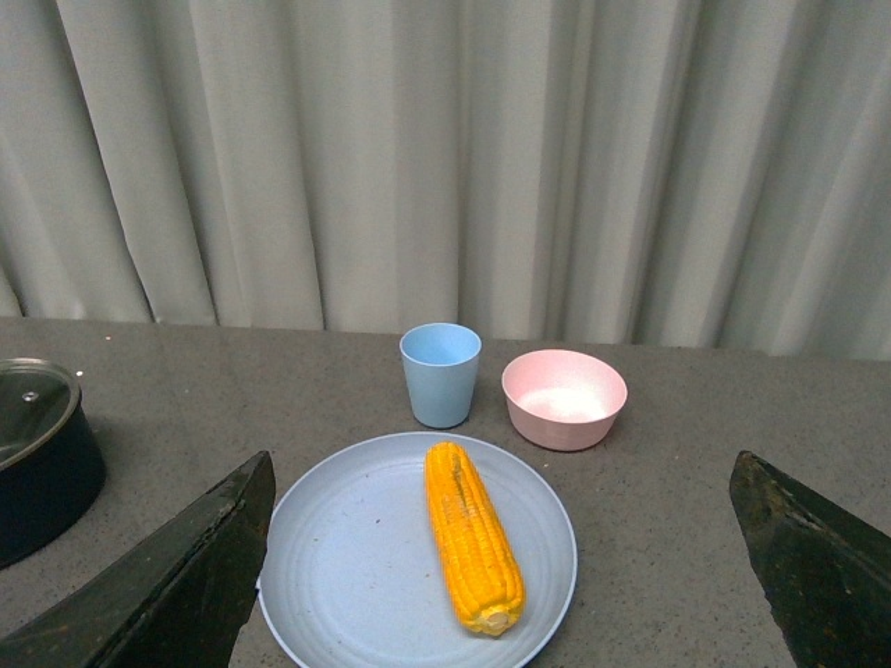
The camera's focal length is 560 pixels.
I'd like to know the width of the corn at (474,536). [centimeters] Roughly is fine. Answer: Around 5 centimeters.
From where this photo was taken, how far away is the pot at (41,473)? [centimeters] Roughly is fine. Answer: Around 41 centimeters.
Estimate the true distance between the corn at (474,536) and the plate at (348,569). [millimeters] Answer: Around 103 millimeters.
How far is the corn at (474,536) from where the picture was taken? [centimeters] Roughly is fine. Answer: Around 37 centimeters.
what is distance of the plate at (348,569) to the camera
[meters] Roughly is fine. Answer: Around 0.41 meters.
